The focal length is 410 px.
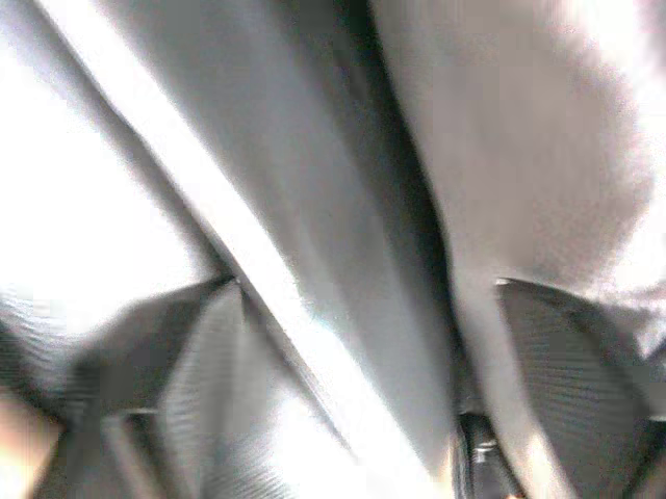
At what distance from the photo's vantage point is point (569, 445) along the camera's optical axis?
0.253ft

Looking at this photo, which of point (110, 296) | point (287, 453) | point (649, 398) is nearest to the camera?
point (649, 398)

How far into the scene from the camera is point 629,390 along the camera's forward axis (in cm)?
6.5

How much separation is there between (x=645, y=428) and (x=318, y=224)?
75 mm

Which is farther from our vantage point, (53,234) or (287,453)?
(287,453)

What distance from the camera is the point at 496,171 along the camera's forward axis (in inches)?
3.61

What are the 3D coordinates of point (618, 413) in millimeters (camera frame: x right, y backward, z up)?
(47, -67, -27)

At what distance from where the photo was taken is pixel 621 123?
2.64 inches

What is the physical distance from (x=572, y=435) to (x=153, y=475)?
7.4 centimetres

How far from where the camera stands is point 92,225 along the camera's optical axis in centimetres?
8.2

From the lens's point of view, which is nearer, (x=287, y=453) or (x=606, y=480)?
(x=606, y=480)

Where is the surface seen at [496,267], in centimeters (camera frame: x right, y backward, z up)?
(4.4, -11.0, -0.5)

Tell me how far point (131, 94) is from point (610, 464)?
0.11 m

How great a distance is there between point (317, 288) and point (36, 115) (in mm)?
68

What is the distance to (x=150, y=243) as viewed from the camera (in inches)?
3.50

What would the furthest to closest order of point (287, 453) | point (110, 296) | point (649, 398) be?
point (287, 453)
point (110, 296)
point (649, 398)

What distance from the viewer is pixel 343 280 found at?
0.11m

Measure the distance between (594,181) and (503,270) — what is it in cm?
3.7

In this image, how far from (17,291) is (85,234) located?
0.61 inches

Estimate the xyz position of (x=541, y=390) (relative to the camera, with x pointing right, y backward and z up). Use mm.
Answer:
(44, -87, -30)

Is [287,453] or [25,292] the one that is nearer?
[25,292]

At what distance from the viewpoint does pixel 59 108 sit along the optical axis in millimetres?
76

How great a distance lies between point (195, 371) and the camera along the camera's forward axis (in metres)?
0.07
